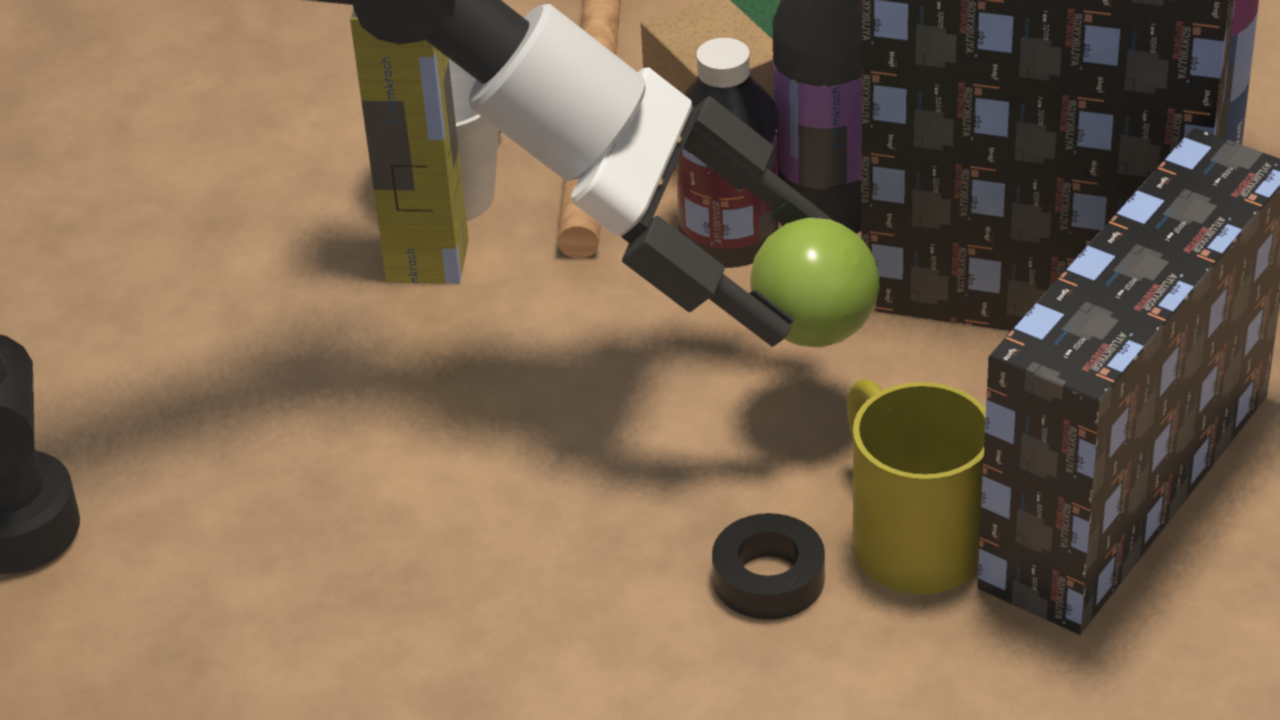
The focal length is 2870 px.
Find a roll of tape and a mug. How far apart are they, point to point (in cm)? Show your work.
Roll of tape: at (768, 589), depth ≈ 148.6 cm
Mug: at (910, 510), depth ≈ 146.4 cm
Gap in the image plane ≈ 8.3 cm
Depth gap = 148.6 - 146.4 = 2.2 cm
Distance = sqrt(gap in the image plane^2 + depth gap^2) = sqrt(8.3^2 + 2.2^2) = 8.6 cm
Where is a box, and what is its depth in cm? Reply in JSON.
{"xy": [1129, 380], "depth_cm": 139.2}
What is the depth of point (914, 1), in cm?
151.9
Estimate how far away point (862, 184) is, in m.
1.611
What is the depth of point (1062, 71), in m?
1.523
